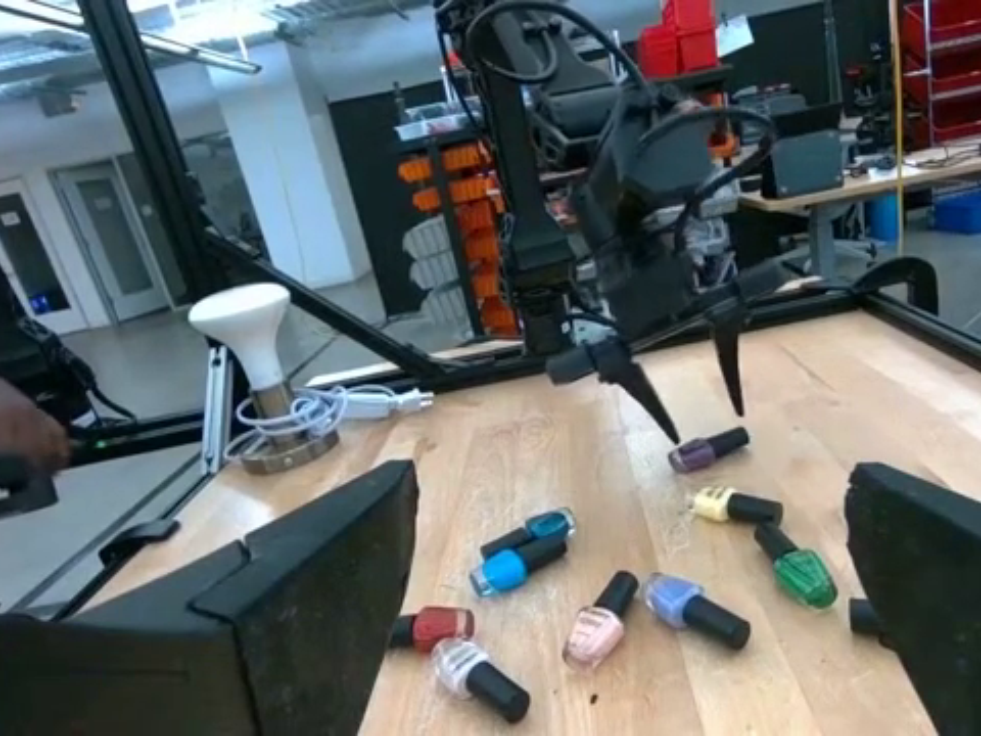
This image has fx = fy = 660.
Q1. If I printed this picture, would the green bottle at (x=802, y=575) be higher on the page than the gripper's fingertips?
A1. no

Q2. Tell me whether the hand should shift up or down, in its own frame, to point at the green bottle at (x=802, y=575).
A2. down

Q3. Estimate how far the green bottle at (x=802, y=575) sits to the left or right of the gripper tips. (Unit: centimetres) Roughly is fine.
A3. 11 centimetres to the right

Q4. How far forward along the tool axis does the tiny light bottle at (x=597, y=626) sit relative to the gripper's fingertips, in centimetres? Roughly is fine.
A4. 17 centimetres

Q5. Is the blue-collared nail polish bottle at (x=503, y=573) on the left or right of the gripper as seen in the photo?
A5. left

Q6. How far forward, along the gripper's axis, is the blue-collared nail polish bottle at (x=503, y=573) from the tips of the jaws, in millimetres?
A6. 231 millimetres

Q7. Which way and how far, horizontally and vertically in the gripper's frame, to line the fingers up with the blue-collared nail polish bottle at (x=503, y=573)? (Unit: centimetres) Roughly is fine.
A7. 5 centimetres to the left / 20 centimetres down

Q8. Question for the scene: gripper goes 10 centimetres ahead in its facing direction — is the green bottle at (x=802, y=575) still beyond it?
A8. yes

